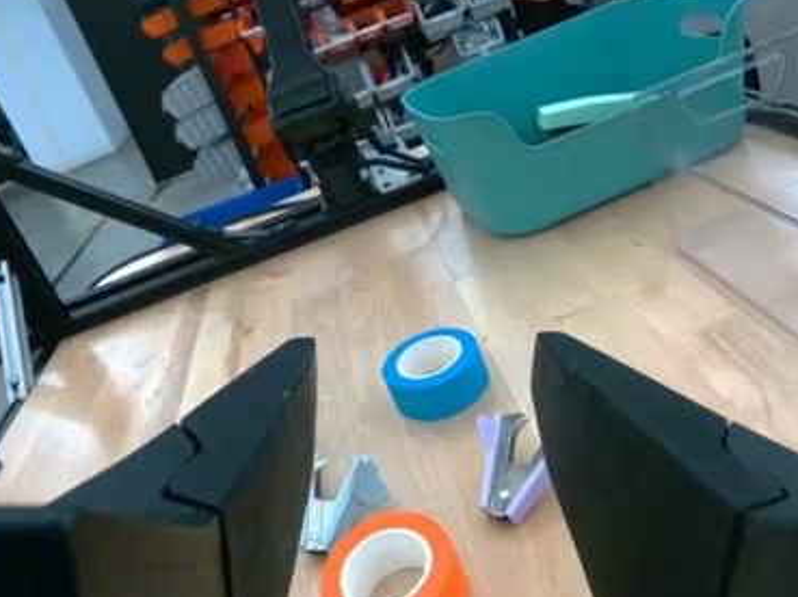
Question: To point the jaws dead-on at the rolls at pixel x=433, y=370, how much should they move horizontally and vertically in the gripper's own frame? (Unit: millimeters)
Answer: Right 38mm; down 182mm

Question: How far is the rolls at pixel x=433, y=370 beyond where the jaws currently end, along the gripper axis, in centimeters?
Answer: 30.2cm

